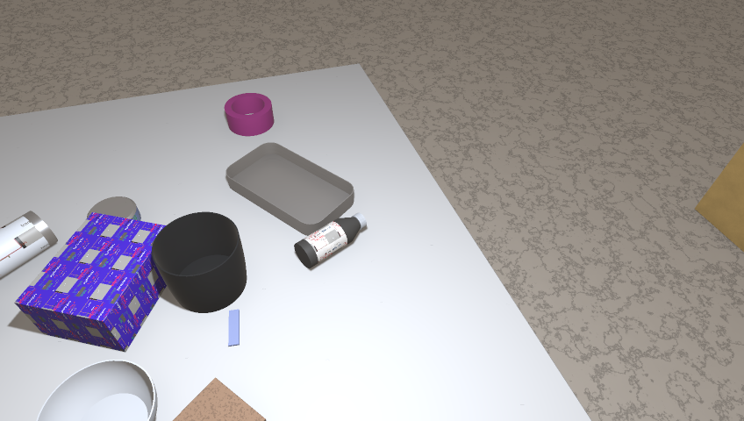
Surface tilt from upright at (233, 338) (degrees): 90 deg
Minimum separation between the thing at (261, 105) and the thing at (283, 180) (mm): 79 mm
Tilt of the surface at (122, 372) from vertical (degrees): 21 deg
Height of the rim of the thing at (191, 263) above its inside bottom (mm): 104 mm
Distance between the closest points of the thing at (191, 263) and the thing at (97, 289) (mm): 5 mm
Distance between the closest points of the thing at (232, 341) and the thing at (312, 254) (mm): 134 mm
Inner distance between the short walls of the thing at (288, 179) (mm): 245 mm
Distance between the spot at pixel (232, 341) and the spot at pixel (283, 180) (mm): 373 mm
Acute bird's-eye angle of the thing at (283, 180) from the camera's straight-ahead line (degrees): 55 deg
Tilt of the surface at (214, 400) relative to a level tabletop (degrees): 0 deg
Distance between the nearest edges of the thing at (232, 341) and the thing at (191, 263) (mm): 10 mm
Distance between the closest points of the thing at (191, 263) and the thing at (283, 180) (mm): 114 mm
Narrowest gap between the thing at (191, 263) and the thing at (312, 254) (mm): 86 mm
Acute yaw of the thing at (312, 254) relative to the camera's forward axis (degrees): 47 deg
